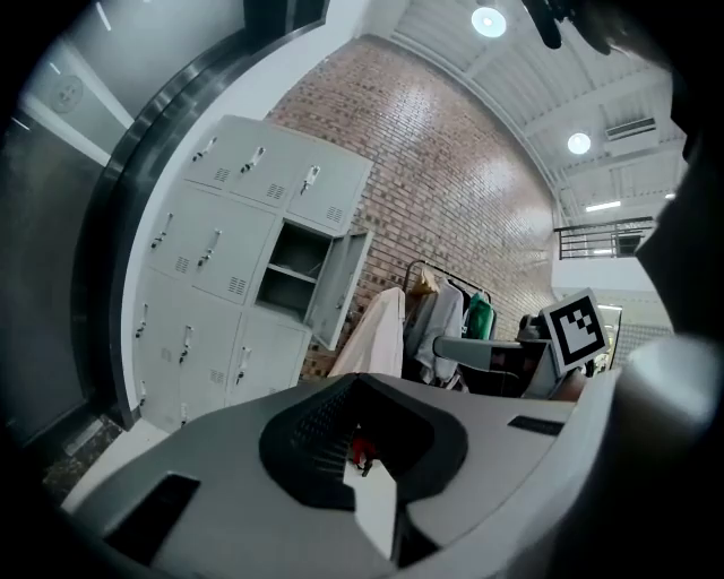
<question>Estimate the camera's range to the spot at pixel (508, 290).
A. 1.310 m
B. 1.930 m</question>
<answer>B</answer>
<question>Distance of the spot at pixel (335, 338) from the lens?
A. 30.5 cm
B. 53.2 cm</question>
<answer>B</answer>
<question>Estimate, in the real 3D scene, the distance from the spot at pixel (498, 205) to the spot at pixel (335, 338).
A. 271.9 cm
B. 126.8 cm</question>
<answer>A</answer>
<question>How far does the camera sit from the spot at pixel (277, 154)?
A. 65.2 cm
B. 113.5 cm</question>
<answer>A</answer>
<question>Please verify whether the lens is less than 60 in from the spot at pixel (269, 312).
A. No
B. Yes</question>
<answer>B</answer>
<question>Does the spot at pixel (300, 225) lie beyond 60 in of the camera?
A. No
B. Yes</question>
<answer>A</answer>
